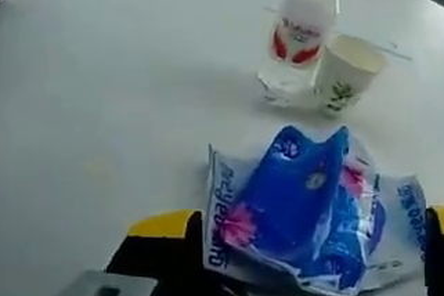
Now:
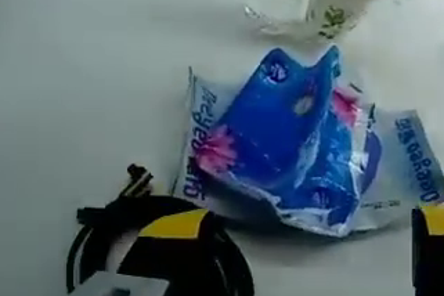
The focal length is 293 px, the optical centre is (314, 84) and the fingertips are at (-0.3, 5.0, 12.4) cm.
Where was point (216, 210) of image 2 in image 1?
[237, 276]
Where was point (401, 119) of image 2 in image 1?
[403, 186]
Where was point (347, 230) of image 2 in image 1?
[357, 291]
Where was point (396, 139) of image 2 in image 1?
[398, 204]
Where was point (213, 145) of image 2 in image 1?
[235, 221]
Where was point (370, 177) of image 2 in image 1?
[375, 242]
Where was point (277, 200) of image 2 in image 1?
[297, 272]
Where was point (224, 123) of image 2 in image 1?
[244, 199]
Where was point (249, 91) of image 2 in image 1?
[265, 168]
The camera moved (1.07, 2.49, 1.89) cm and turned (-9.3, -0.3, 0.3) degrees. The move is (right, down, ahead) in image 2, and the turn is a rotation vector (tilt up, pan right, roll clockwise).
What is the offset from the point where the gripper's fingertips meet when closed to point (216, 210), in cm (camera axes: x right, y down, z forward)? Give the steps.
Same point in image 1: (237, 276)
Lens distortion: too large to triangulate
Depth by eye ≈ 15.9 cm
Right of the camera ≈ -5.9 cm
Down from the camera ≈ 7.7 cm
From the fingertips = (right, down, depth) - fingertips = (-5.9, 7.7, 15.9) - (-0.3, 5.0, 12.4) = (-5.6, 2.7, 3.5) cm
If I closed now, would that point be between the fingertips? no
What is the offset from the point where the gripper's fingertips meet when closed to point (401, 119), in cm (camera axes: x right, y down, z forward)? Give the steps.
Same point in image 1: (403, 186)
Lens distortion: too large to triangulate
Depth by eye ≈ 27.4 cm
Right of the camera ≈ 8.5 cm
Down from the camera ≈ 3.4 cm
From the fingertips = (right, down, depth) - fingertips = (8.5, 3.4, 27.4) - (-0.3, 5.0, 12.4) = (8.8, -1.6, 15.0) cm
If I closed now, would that point be between the fingertips? no
